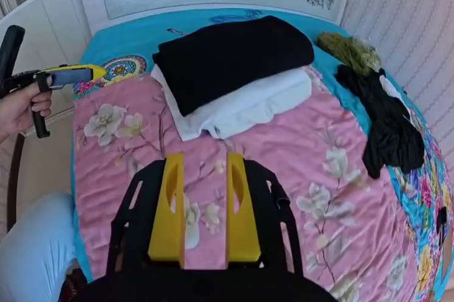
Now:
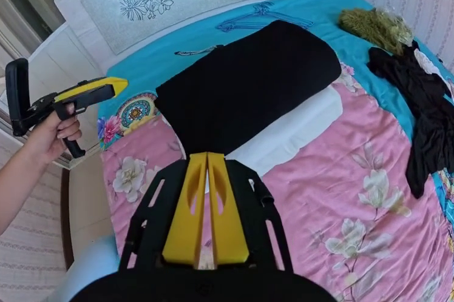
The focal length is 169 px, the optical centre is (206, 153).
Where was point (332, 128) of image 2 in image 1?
[300, 109]
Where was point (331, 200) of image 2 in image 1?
[299, 163]
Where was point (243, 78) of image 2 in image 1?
[238, 45]
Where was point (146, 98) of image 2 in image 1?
[133, 59]
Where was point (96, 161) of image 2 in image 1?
[55, 130]
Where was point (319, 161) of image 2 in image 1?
[289, 131]
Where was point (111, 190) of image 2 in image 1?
[81, 135]
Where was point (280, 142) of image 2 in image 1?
[261, 100]
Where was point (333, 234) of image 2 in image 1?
[302, 193]
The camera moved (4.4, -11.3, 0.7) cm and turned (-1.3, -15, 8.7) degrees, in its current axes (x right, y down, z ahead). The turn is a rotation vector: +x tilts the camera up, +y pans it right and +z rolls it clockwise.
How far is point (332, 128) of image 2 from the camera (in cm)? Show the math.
Match in image 1: (300, 109)
Lens distortion: too large to triangulate
Depth ≈ 31.8 cm
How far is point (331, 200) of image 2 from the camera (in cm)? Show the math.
Match in image 1: (299, 163)
Lens distortion: too large to triangulate
Depth ≈ 26.7 cm
